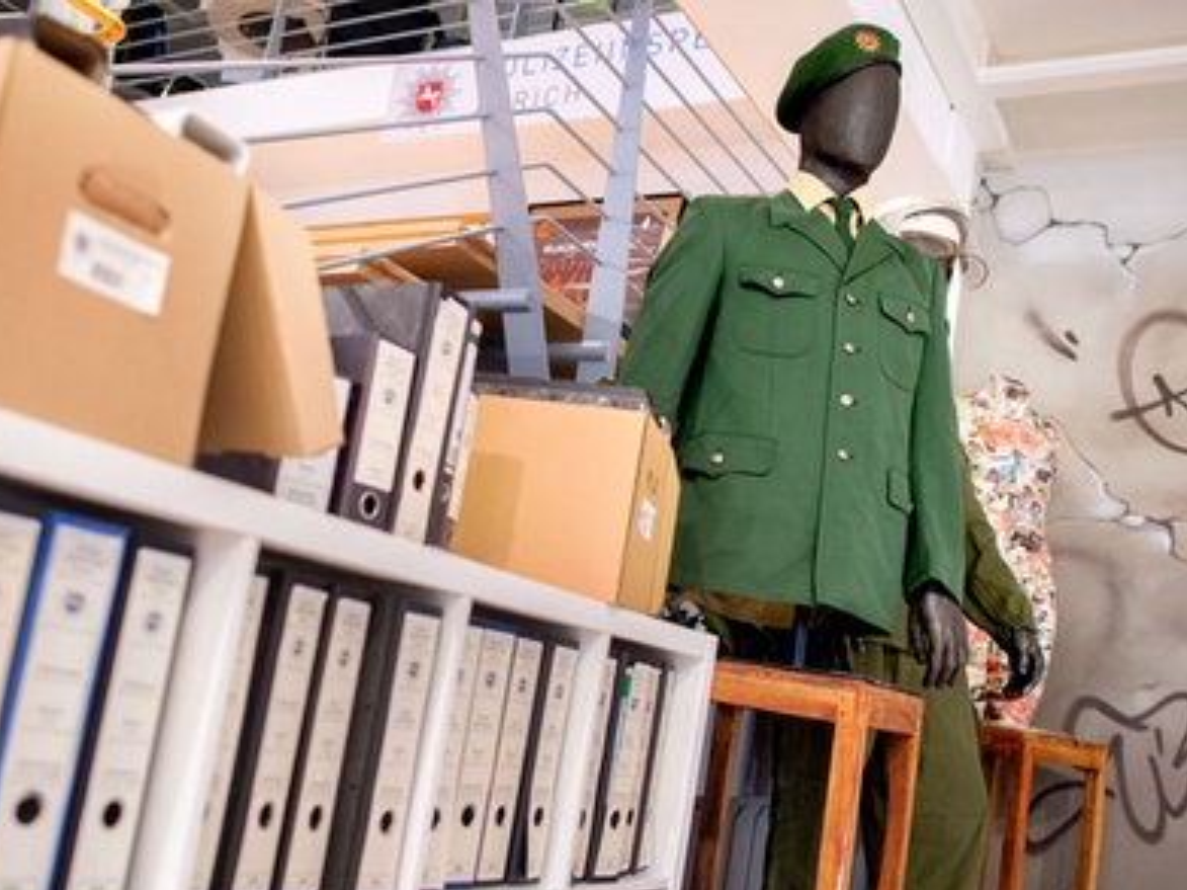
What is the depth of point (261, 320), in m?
1.04
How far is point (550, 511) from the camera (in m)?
1.59
